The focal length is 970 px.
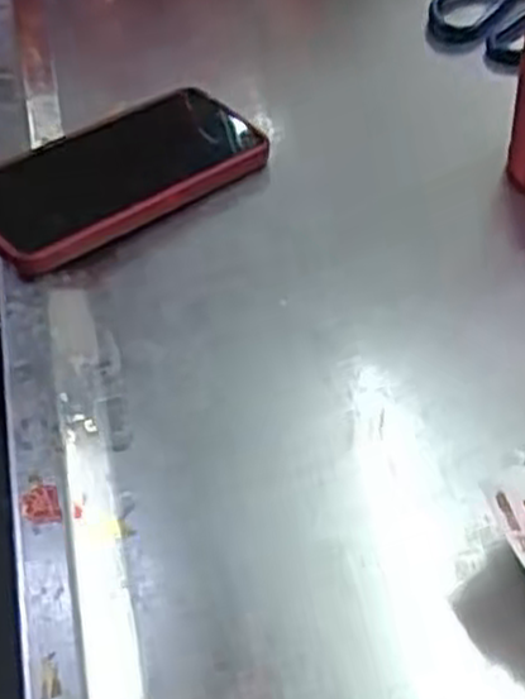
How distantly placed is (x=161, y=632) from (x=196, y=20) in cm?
58.0

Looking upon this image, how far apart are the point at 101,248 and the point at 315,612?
0.795 ft

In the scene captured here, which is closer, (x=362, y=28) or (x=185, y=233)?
(x=185, y=233)

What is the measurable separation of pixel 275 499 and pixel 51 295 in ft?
0.565

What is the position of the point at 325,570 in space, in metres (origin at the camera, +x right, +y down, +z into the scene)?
(0.026, 0.091, 0.394)

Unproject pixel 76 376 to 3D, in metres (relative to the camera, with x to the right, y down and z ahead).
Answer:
(-0.088, 0.013, 0.466)

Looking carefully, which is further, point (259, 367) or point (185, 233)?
point (185, 233)

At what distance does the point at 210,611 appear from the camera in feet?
1.258

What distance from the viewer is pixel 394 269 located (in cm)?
50.7

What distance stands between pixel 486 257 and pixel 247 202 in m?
0.140

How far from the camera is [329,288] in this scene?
504mm

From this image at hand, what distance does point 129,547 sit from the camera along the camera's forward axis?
1.328ft

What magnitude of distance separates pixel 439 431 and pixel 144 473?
0.135 metres

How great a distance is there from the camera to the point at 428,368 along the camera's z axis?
1.537ft

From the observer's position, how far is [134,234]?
536mm

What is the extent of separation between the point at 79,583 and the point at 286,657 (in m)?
0.089

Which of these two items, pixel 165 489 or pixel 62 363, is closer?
pixel 165 489

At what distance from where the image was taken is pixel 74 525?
1.344ft

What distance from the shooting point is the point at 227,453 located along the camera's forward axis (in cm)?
44.1

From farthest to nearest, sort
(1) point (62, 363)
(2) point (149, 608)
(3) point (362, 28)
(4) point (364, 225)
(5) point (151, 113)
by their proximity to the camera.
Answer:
1. (3) point (362, 28)
2. (5) point (151, 113)
3. (4) point (364, 225)
4. (1) point (62, 363)
5. (2) point (149, 608)

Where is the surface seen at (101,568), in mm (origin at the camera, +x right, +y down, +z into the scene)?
(-66, 90, 396)

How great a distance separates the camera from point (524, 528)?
0.360m

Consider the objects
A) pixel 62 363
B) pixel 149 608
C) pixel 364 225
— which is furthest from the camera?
pixel 364 225
